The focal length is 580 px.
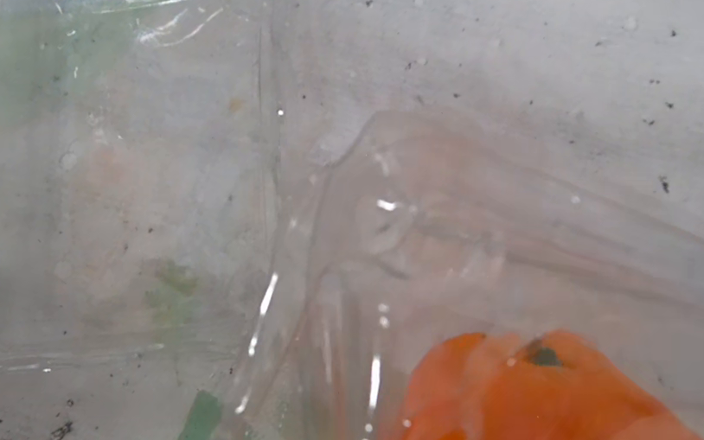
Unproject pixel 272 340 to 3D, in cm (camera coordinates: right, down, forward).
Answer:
(-3.1, 4.4, 21.9)

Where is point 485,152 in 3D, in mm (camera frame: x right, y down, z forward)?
(52, -22, 236)

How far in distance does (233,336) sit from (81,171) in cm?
9.5

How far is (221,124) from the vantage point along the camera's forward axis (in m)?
0.249

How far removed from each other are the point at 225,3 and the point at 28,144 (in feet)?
0.335

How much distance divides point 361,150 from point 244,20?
3.03 inches

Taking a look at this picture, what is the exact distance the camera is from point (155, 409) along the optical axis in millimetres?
213

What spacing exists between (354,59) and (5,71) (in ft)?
0.508

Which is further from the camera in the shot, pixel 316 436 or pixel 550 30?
pixel 550 30

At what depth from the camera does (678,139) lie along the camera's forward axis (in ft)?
0.765

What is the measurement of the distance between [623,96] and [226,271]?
0.552 feet

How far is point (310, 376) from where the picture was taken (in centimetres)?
21.3

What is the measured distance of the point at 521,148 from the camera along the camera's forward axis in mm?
236

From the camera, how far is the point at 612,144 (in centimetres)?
23.4

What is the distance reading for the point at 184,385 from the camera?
0.216 m

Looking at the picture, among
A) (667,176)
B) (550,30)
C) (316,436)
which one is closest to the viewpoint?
(316,436)

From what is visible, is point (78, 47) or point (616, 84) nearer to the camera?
point (616, 84)

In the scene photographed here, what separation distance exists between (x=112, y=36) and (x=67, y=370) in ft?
0.449

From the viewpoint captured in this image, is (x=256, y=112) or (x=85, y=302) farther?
(x=256, y=112)

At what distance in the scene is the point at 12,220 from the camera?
24.3 centimetres

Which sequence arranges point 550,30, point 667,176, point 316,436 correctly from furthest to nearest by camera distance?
point 550,30
point 667,176
point 316,436

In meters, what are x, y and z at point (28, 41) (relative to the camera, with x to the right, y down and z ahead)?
(-0.145, -0.072, 0.270)

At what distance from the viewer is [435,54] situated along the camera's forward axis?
0.827ft
